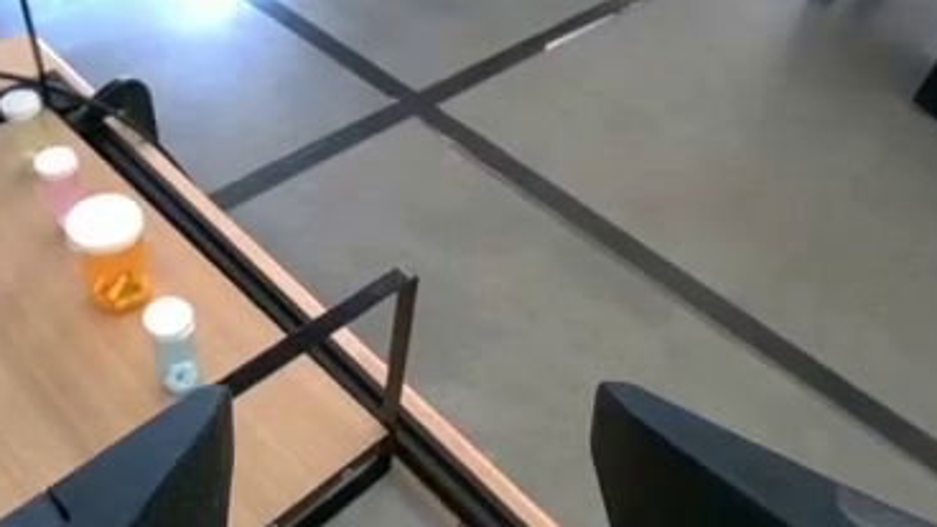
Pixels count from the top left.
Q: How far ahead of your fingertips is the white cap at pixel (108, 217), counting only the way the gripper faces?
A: 383 millimeters
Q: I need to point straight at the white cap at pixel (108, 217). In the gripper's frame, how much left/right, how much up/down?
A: Left: 159 millimeters and down: 75 millimeters
